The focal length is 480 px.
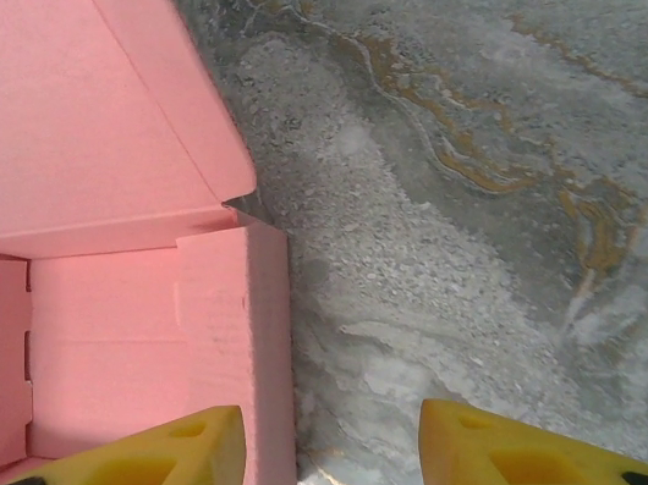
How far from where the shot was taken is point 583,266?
0.509ft

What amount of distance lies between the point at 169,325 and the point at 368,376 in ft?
0.303

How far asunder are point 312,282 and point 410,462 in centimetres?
7.6

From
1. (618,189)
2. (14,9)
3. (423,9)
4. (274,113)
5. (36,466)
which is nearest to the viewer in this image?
(14,9)

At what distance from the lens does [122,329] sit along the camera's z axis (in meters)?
0.221

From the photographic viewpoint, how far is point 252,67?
0.679 ft

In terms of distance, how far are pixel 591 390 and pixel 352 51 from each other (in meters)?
0.149

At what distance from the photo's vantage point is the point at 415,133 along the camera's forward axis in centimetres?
17.9

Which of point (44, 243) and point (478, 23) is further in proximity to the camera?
point (44, 243)

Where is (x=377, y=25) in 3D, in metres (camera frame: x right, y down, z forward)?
(0.021, -0.085, 0.186)

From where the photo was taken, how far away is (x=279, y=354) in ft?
0.581

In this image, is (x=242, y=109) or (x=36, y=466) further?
(x=36, y=466)

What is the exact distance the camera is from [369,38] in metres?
0.187

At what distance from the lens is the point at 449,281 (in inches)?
6.74

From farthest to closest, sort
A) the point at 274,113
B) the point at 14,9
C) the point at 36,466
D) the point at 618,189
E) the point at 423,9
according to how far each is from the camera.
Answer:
the point at 36,466 > the point at 274,113 > the point at 423,9 > the point at 618,189 > the point at 14,9

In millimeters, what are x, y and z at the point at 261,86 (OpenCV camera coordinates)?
(-27, -67, 205)

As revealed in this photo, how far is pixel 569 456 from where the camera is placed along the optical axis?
68 mm

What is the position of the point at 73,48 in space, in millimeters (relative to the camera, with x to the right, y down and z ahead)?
(-62, -48, 118)

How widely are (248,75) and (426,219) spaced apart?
0.329ft

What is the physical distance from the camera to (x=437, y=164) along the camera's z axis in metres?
0.175

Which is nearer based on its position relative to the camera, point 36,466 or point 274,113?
point 274,113

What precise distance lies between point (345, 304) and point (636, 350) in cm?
9.8
